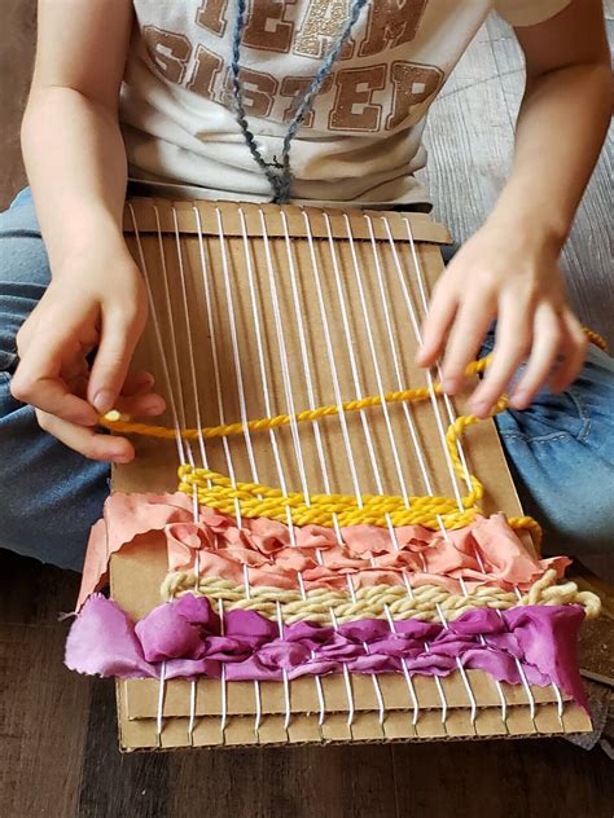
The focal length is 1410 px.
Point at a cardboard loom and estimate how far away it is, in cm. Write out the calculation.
Pixel: (153, 467)
Edge pixels: (254, 207), (351, 739)
Size in the image = √((351 − 254)² + (739 − 207)²) = 541 px
Real size ≈ 28.9 cm
Distance = focal length × real size / size in the image = 1410 × 28.9 / 541 = 75.3 cm
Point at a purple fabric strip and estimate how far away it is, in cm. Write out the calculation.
Pixel: (323, 645)
Edge pixels: (66, 645), (575, 649)
Size in the image = √((575 − 66)² + (649 − 645)²) = 509 px
Real size ≈ 23.6 cm
Distance = focal length × real size / size in the image = 1410 × 23.6 / 509 = 65.4 cm
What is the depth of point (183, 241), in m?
0.804
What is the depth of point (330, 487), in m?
0.730
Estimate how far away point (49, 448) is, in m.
0.797
